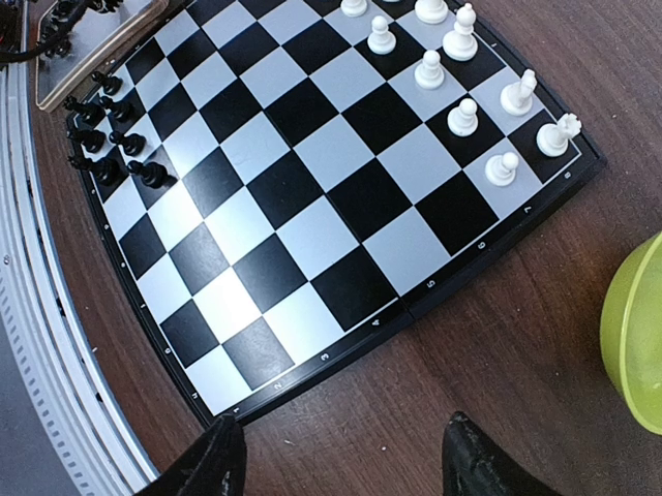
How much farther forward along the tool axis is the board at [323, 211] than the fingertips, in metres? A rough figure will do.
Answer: Roughly 0.11 m
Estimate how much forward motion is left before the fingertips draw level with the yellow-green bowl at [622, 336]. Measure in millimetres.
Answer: Roughly 27 mm
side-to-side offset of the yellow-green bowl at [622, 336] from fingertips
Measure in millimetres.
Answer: Right: 123 mm
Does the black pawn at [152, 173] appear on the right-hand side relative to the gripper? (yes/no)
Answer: No
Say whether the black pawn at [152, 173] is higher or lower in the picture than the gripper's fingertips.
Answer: Higher
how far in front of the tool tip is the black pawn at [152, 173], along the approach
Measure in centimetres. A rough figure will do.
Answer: Roughly 13 cm
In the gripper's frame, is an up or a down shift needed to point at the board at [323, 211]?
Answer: Up
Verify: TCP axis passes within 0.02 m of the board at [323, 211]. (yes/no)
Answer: No
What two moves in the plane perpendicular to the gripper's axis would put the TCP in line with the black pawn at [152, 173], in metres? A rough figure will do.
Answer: Left: 0.11 m, then up: 0.05 m
